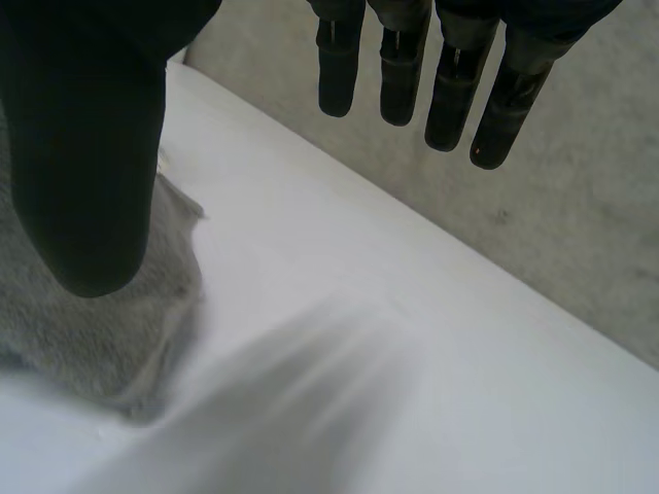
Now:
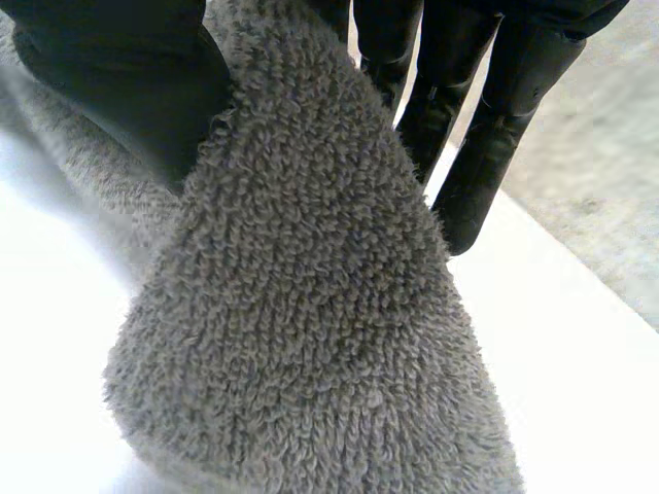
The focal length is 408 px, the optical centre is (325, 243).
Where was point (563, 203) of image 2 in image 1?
[481, 217]
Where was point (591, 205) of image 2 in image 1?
[505, 215]
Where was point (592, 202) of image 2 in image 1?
[505, 212]
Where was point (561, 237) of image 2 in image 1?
[485, 250]
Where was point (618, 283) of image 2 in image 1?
[543, 284]
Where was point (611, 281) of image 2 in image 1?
[537, 284]
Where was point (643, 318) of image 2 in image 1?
[571, 313]
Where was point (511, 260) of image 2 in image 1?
[444, 279]
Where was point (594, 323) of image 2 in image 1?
[531, 325]
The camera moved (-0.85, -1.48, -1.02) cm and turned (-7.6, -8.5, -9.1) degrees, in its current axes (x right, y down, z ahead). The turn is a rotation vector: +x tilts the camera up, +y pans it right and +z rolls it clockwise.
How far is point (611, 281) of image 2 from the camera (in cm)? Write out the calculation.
Same point in image 1: (537, 284)
Lens distortion: small
Corrected for the turn = (537, 284) rotated by (7.6, 8.5, 9.1) degrees = (612, 272)
Disparity in y = 272 − 281 = -9 px, too small to triangulate
Estimated depth ≈ 61.3 cm
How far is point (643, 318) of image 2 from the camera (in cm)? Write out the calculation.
Same point in image 1: (571, 313)
Lens distortion: small
Corrected for the turn = (571, 313) rotated by (7.6, 8.5, 9.1) degrees = (644, 309)
Disparity in y = 309 − 318 = -9 px, too small to triangulate
Estimated depth ≈ 59.3 cm
